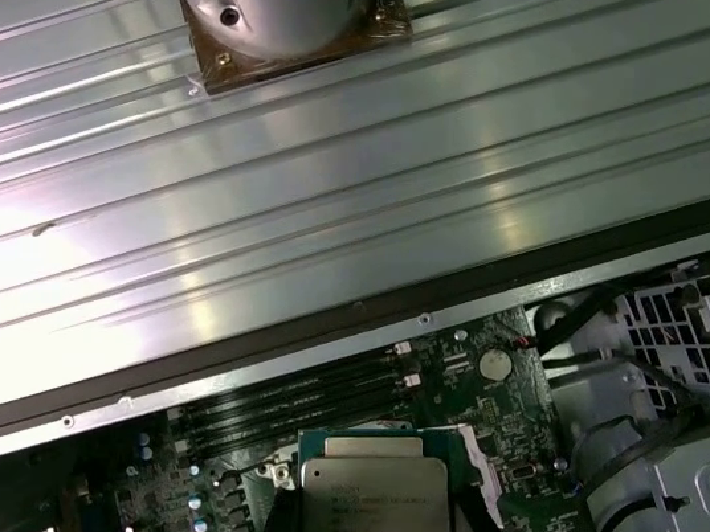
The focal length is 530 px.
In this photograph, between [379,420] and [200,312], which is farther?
[200,312]

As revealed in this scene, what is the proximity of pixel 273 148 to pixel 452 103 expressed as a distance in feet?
0.44

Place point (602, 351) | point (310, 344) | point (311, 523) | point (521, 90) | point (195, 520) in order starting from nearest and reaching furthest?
point (311, 523), point (310, 344), point (195, 520), point (602, 351), point (521, 90)

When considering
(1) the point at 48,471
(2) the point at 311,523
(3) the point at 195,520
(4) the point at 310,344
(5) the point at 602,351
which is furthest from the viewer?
(5) the point at 602,351

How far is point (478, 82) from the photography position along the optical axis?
15.43 inches

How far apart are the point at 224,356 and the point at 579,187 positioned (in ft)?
0.97

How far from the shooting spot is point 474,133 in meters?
0.39

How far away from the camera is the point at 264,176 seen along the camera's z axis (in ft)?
1.26

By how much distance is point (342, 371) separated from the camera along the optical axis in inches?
13.25

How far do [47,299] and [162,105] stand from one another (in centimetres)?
16.7

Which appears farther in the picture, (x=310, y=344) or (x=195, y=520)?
(x=195, y=520)

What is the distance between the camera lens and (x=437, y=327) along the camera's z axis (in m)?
0.20

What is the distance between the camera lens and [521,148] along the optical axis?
1.266ft

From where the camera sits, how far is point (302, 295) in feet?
1.22

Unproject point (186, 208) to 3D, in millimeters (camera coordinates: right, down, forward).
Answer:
(-123, -42, 381)

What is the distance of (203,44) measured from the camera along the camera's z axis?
0.39 metres

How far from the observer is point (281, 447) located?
328 mm

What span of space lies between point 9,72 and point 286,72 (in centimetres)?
21.6

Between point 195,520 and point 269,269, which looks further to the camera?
point 269,269

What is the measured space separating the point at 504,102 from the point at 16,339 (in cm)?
39.6

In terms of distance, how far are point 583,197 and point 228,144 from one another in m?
0.26

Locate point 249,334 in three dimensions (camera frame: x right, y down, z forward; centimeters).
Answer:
(-3.9, 2.5, 19.3)

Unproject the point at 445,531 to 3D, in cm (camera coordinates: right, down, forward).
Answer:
(2.6, 7.7, 15.0)
